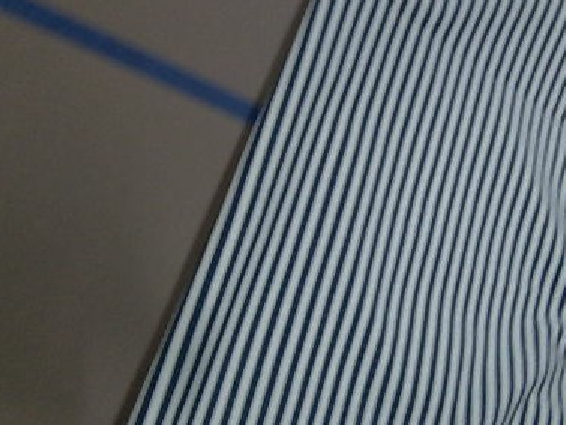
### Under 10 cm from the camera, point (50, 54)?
no

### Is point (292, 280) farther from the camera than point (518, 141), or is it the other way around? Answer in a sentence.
Point (518, 141) is farther.

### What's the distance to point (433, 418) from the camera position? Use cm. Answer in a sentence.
It's 29.1 cm away.

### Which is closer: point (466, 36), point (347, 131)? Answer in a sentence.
The closer one is point (347, 131).

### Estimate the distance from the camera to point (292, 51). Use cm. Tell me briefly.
Depth: 31.8 cm.

